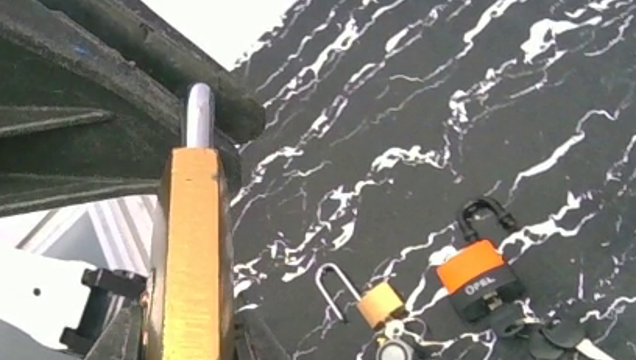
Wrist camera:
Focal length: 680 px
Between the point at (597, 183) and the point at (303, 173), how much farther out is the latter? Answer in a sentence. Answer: The additional distance from the camera to the point at (303, 173), beyond the point at (597, 183), is 13.6 centimeters.
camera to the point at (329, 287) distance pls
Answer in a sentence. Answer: Relative to the camera, the point at (329, 287) sits at a depth of 56.2 centimeters.
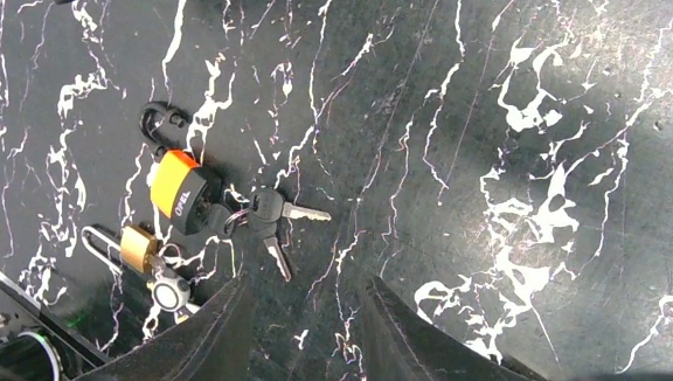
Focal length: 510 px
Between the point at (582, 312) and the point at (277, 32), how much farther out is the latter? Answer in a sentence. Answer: The additional distance from the camera to the point at (277, 32), beyond the point at (582, 312), is 4.9 centimeters.
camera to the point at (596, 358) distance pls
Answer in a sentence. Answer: Relative to the camera, the point at (596, 358) sits at a depth of 25.7 centimeters.
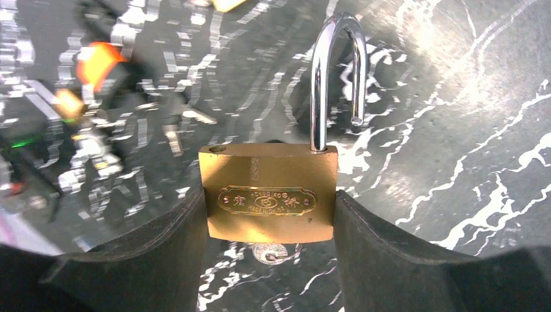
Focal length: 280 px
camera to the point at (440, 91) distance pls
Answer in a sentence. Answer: Relative to the camera, the point at (440, 91) sits at a depth of 18.4 centimeters.
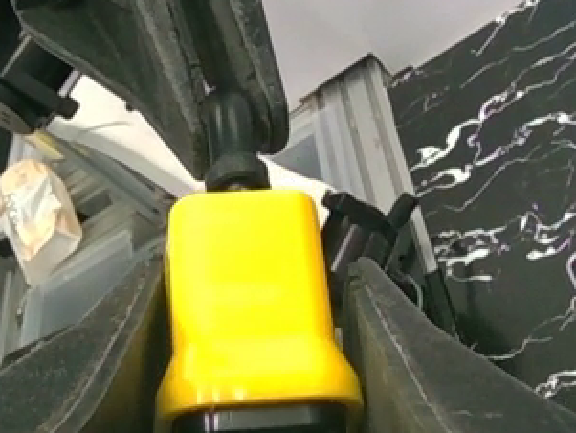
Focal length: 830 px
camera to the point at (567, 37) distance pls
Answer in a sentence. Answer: Relative to the camera, the point at (567, 37) sits at a depth of 74.4 centimeters.
